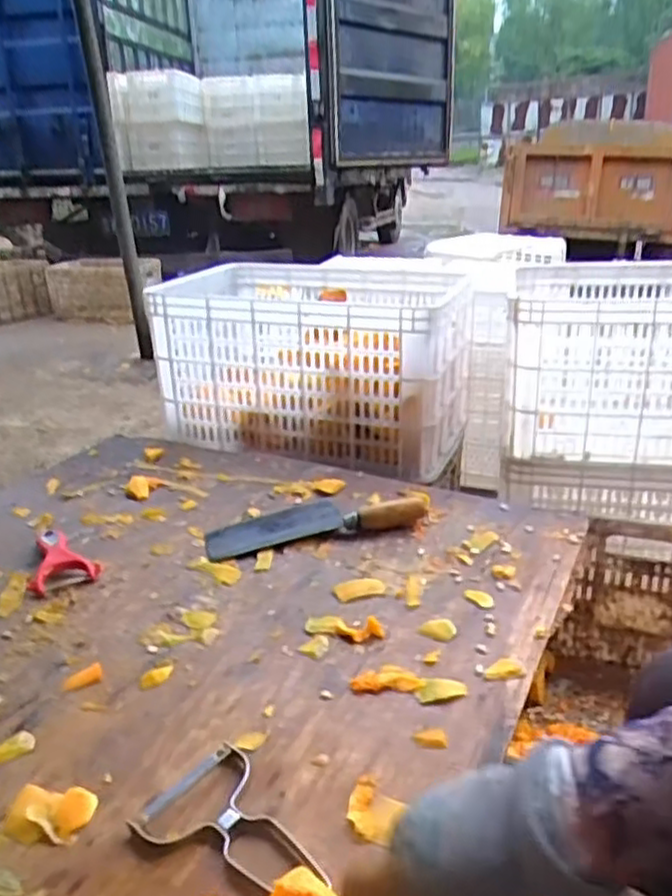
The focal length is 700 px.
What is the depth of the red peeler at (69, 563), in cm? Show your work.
Edge pixels: (35, 571), (102, 571)
Real span: about 7.8 cm
Apparent span = 102 - 35 = 67 px
Depth = focal length * real span / apparent span = 700 * 7.8 / 67 = 81.5 cm
